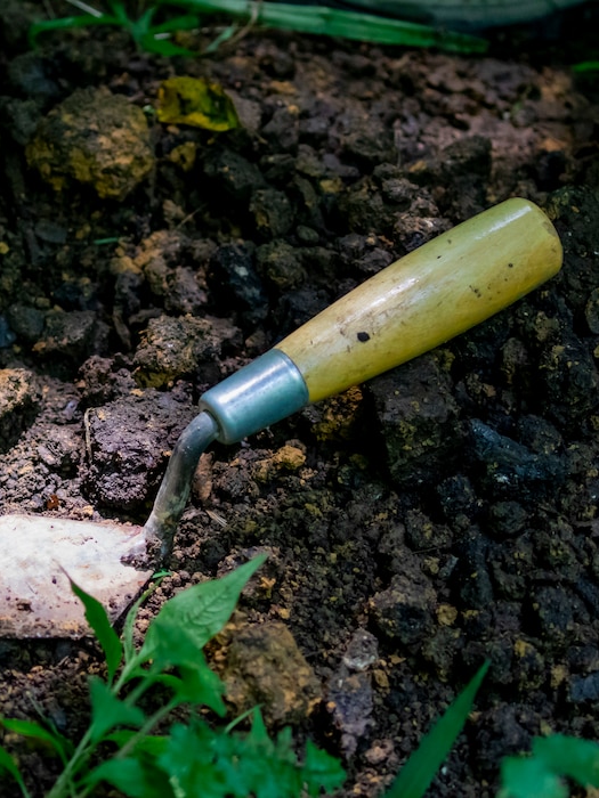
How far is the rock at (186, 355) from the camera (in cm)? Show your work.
Endpoints: (139, 341), (239, 341)
True span ≈ 3.7 cm
Apparent span = 239 - 139 = 100 px
Focal length ≈ 2100 px
Depth = focal length * true span / apparent span = 2100 * 3.7 / 100 = 77.7 cm
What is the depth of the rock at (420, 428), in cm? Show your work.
Endpoints: (404, 364), (433, 481)
True span ≈ 4.2 cm
Apparent span = sqrt((433 - 404)^2 + (481 - 364)^2) = 121 px
Depth = focal length * true span / apparent span = 2100 * 4.2 / 121 = 72.9 cm
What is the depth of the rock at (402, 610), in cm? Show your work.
Endpoints: (403, 574), (403, 645)
True span ≈ 2.4 cm
Apparent span = 645 - 574 = 71 px
Depth = focal length * true span / apparent span = 2100 * 2.4 / 71 = 71.0 cm
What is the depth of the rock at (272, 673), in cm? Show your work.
Endpoints: (213, 669), (312, 669)
True span ≈ 3.3 cm
Apparent span = 312 - 213 = 99 px
Depth = focal length * true span / apparent span = 2100 * 3.3 / 99 = 70.0 cm
